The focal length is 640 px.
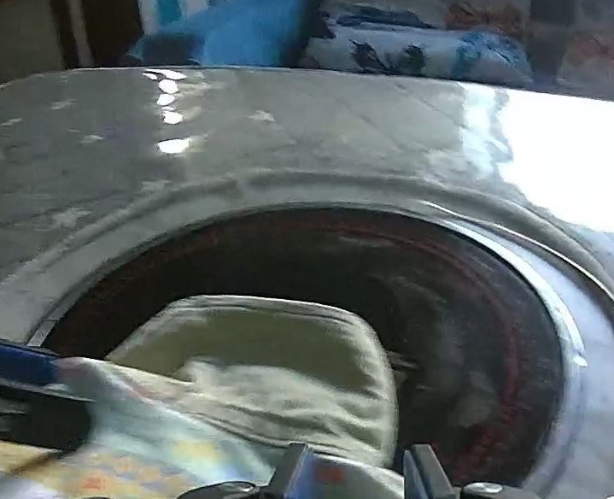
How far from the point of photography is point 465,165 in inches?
14.91

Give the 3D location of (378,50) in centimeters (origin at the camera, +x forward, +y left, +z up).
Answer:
(160.7, -18.0, 52.2)

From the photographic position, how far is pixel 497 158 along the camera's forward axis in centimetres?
38.4

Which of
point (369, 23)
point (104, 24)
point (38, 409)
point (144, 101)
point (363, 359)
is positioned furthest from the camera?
point (104, 24)

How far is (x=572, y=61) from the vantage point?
60.83 inches

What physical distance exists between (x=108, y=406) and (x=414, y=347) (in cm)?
11.9

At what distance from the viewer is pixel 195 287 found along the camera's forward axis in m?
0.30

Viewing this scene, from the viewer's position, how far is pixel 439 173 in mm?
373

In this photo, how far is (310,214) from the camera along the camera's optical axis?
34.6 centimetres

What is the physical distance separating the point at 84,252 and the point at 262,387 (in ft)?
0.55

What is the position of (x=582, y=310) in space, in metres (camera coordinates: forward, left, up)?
(0.252, -0.117, -0.025)

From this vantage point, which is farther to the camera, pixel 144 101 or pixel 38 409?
pixel 144 101

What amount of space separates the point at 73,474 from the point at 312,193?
227mm

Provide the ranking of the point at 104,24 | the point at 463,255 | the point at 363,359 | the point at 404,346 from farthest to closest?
the point at 104,24
the point at 463,255
the point at 404,346
the point at 363,359

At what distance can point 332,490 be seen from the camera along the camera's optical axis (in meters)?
0.17

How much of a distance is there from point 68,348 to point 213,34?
4.319 feet

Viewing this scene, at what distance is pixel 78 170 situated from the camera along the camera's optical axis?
0.44 meters

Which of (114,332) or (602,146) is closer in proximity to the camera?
(114,332)

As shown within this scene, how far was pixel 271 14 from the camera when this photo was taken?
1.65 metres

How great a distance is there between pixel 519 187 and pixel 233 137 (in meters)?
0.21

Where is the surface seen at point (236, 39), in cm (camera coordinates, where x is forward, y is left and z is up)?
(153.0, 17.9, 52.5)

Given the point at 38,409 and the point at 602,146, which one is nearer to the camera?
the point at 38,409

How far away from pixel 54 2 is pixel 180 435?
284.6cm
